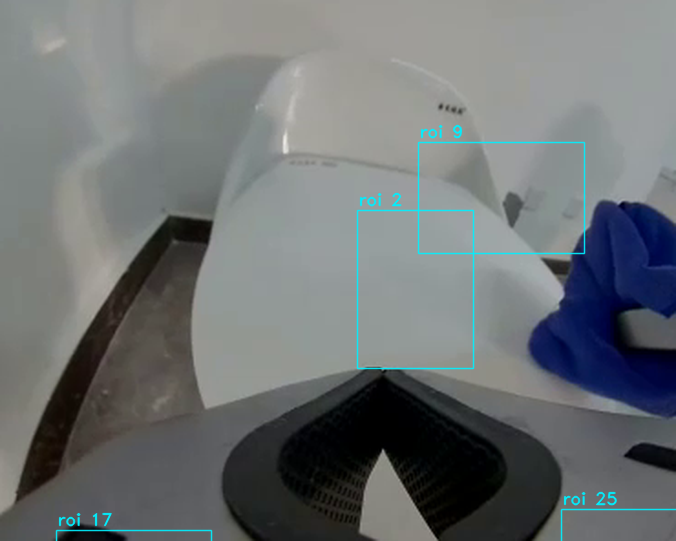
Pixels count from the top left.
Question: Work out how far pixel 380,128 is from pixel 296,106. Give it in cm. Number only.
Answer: 14.1

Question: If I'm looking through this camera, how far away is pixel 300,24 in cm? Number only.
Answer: 51.5

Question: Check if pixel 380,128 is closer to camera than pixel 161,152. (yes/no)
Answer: Yes

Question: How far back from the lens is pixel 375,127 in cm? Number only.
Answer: 41.1

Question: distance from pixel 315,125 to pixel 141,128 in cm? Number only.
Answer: 58.1

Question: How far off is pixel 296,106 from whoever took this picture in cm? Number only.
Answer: 36.9

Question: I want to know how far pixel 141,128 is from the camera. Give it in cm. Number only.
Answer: 62.6

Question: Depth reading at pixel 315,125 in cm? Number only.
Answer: 39.3

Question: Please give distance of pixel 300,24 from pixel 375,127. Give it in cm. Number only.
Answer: 40.2

